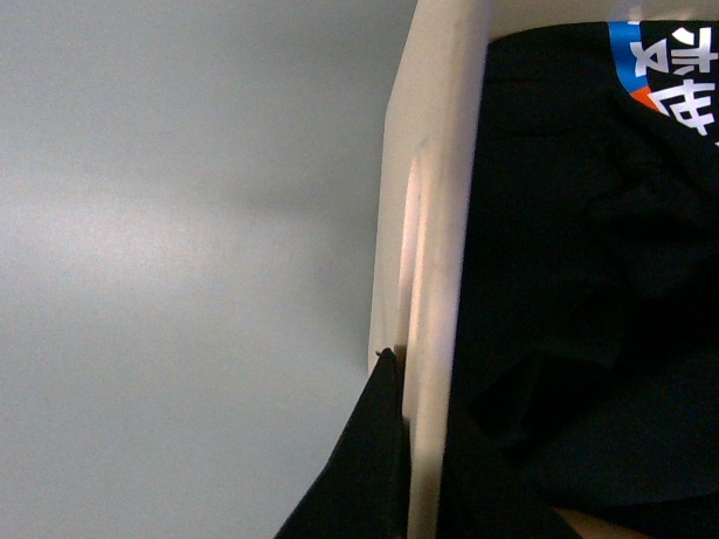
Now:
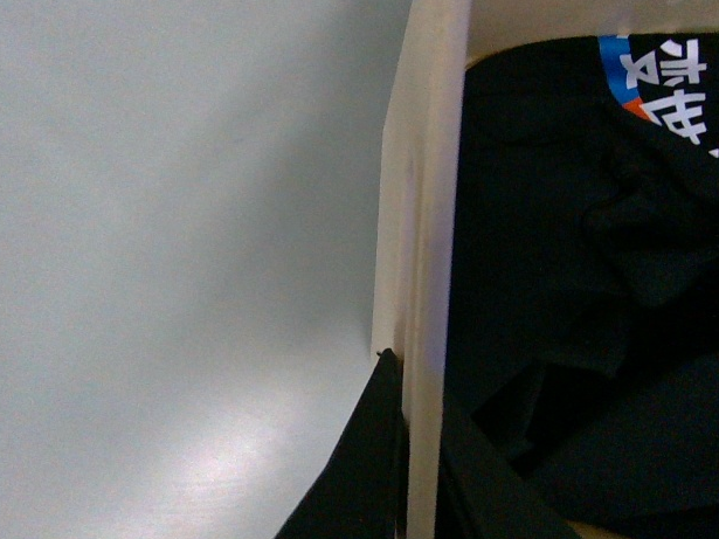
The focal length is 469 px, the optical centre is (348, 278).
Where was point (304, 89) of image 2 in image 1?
[284, 64]
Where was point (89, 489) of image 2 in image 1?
[57, 481]
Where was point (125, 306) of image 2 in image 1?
[91, 295]
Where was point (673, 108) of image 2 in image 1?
[682, 97]
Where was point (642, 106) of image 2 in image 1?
[650, 95]
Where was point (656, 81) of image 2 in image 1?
[666, 69]
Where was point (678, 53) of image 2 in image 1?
[690, 41]
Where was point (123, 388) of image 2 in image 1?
[90, 380]
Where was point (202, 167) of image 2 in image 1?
[173, 147]
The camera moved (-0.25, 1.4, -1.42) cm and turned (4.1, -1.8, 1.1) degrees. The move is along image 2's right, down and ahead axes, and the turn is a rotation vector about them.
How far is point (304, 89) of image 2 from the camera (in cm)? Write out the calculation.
Same point in image 1: (284, 64)
Lens distortion: small
Corrected for the turn = (284, 64) rotated by (-4.1, 1.8, -1.1) degrees = (297, 105)
Shift in y = 105 − 89 = 16 px
Pixels from centre = 105 − 278 = -173 px
Depth = (focal length × move down − pixels from centre × move ahead) ÷ shift = (469 × 1.4 − (-173) × (-1.42)) ÷ 16 = (656.6 − 245.66) ÷ 16 = 410.94 ÷ 16 = 25.7 cm
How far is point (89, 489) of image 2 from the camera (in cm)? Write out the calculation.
Same point in image 1: (57, 481)
Lens distortion: small
Corrected for the turn = (57, 481) rotated by (-4.1, 1.8, -1.1) degrees = (72, 523)
Shift in y = 523 − 489 = 34 px
Pixels from centre = 523 − 278 = 245 px
Depth = (focal length × move down − pixels from centre × move ahead) ÷ shift = (469 × 1.4 − 245 × (-1.42)) ÷ 34 = (656.6 − (-347.9)) ÷ 34 = 1004.5 ÷ 34 = 29.5 cm
